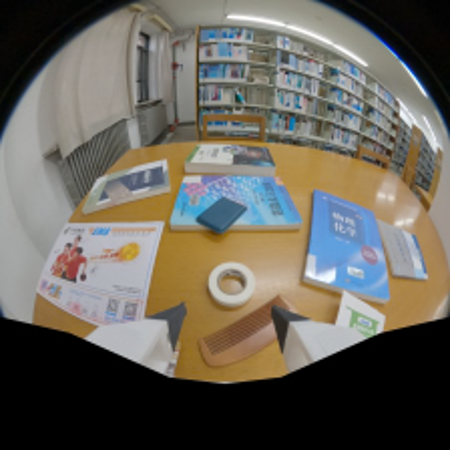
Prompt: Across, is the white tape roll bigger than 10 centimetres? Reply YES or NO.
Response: NO

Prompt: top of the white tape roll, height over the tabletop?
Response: It reaches 1.5 centimetres.

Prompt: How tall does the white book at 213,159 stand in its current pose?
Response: Its top is 2.8 centimetres up.

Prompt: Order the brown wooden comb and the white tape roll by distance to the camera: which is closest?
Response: The brown wooden comb sits closer.

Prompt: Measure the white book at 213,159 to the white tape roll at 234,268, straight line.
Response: Close to 33.2 centimetres.

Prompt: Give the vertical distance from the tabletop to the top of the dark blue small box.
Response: Its top is 1.9 centimetres up.

